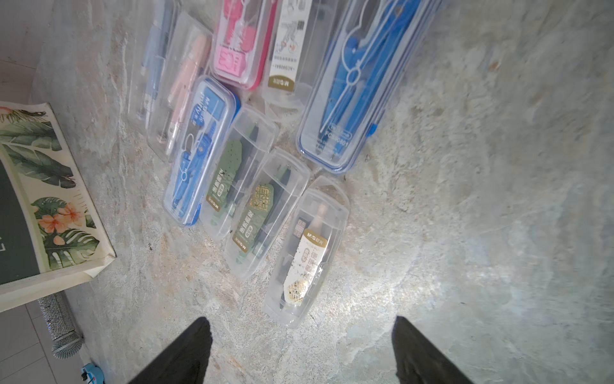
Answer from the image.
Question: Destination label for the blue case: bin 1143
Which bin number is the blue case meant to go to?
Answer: Bin 1143

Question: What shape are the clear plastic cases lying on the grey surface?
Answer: Long rectangles with rounded corners

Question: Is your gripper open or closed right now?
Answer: Your gripper is open.

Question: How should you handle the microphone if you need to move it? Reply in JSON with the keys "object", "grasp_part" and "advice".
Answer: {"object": "microphone", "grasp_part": "handle", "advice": "Grip the handle gently but firmly, and avoid squeezing or knocking the mesh head."}

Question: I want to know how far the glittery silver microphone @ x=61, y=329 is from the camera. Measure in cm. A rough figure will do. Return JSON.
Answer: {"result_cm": 51}

